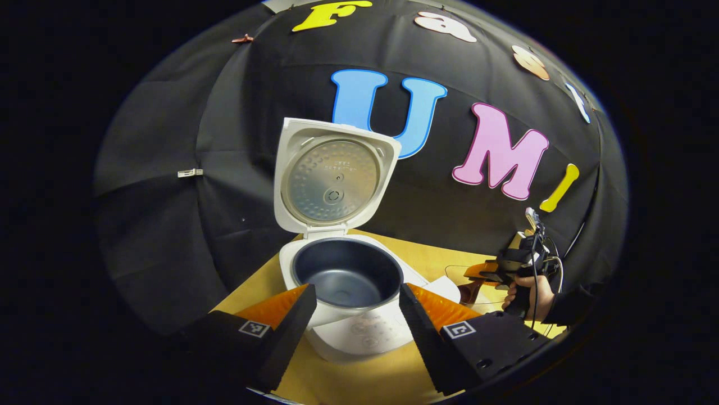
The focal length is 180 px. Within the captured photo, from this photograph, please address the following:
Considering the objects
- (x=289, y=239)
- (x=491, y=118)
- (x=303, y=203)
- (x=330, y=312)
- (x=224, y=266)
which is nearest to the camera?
(x=330, y=312)

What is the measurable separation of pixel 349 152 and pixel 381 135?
7.7cm

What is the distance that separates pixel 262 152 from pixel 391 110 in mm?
480

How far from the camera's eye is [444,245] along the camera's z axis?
67.2cm

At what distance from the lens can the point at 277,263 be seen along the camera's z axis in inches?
18.21

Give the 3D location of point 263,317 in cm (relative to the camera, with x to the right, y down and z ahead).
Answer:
(-5.7, 7.5, 7.7)

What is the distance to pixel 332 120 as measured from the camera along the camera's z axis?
0.478m

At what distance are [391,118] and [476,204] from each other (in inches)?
16.92

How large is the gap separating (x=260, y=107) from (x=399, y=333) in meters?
0.755

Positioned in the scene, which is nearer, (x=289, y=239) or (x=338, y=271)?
(x=338, y=271)

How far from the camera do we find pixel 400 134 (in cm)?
46.9

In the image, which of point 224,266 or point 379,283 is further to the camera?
point 224,266

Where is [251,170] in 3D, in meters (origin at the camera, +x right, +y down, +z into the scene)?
(-0.420, -0.163, 0.601)

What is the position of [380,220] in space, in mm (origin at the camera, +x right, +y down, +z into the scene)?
(80, 59, 673)

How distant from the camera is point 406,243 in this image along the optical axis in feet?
2.344

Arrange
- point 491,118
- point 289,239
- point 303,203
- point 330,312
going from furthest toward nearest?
point 289,239 → point 491,118 → point 303,203 → point 330,312

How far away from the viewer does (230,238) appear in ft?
1.976

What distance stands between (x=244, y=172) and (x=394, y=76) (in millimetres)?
642

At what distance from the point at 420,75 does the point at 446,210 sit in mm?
506

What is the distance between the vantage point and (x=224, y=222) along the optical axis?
22.63 inches

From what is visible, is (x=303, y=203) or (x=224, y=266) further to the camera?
(x=224, y=266)

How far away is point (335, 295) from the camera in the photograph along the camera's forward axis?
13.58 inches

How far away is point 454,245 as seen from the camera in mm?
660
